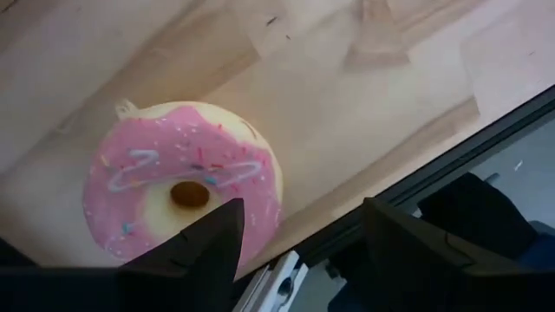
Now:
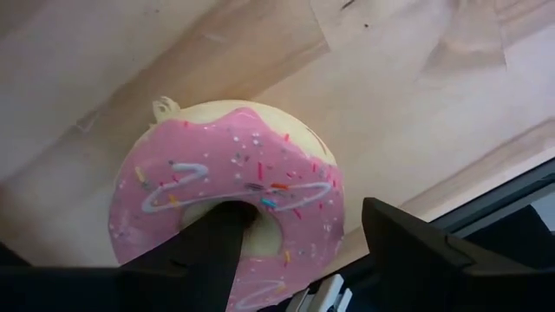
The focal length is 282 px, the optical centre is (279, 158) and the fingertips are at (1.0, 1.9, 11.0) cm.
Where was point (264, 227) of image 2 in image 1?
[210, 201]
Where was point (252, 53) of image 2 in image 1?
[197, 63]
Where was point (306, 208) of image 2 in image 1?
[242, 183]
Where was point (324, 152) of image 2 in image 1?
[255, 139]
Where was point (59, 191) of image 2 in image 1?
[43, 184]
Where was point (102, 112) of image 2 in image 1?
[77, 116]
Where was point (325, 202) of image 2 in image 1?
[258, 178]
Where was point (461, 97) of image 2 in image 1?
[377, 91]
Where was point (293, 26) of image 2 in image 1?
[228, 40]
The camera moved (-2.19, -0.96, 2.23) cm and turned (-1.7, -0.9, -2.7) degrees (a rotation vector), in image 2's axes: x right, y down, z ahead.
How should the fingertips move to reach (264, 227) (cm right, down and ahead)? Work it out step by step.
Same point in image 1: (210, 201)
Lens distortion: small
Without the rotation = (210, 201) rotated by (1.7, 0.9, 2.7) degrees = (213, 189)
Parallax in x = 213 - 264 = -51 px
Pixels from centre = 213 - 279 = -66 px
Depth = (focal length · move right - pixels from centre · move ahead) / parallax = (282 · (-2.19) - (-66) · 2.23) / (-51) = (-617.58 - (-147.18)) / (-51) = -470.4 / (-51) = 9.2 cm
Right of the camera = (x - centre x) · depth / focal length = (264 - 279) · 9.2 / 282 = -0.5 cm
Down from the camera = (y - centre y) · depth / focal length = (227 - 158) · 9.2 / 282 = 2.3 cm
From the fingertips = (right, down, depth) - fingertips = (-0.5, 2.3, 9.2) - (1.0, 1.9, 11.0) = (-1.5, 0.4, -1.8) cm
Would closing now pinch that exact spot? yes
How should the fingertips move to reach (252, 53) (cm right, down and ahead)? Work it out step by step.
Same point in image 1: (197, 63)
Lens distortion: small
Without the rotation = (197, 63) rotated by (1.7, 0.9, 2.7) degrees = (206, 50)
Parallax in x = 206 - 252 = -46 px
Pixels from centre = 206 - 279 = -73 px
Depth = (focal length · move right - pixels from centre · move ahead) / parallax = (282 · (-2.19) - (-73) · 2.23) / (-46) = (-617.58 - (-162.79)) / (-46) = -454.79 / (-46) = 9.9 cm
Right of the camera = (x - centre x) · depth / focal length = (252 - 279) · 9.9 / 282 = -0.9 cm
Down from the camera = (y - centre y) · depth / focal length = (53 - 158) · 9.9 / 282 = -3.7 cm
From the fingertips = (right, down, depth) - fingertips = (-0.9, -3.7, 9.9) - (1.0, 1.9, 11.0) = (-1.9, -5.6, -1.1) cm
Would closing now pinch that exact spot? no
